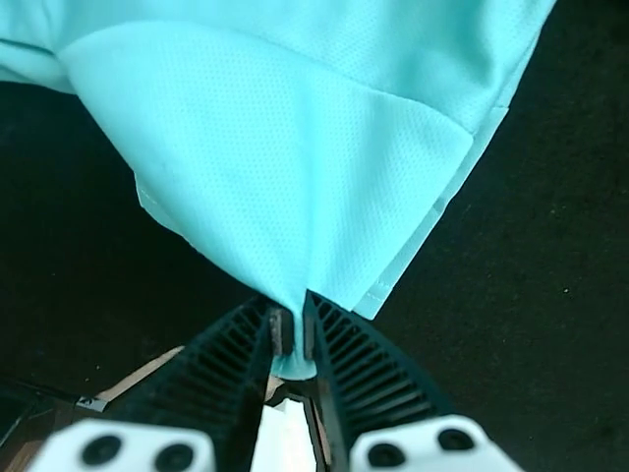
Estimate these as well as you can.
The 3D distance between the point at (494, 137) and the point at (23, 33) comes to 0.174 metres.
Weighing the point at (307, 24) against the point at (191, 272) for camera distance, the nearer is the point at (307, 24).
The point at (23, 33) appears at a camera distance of 0.151 metres.
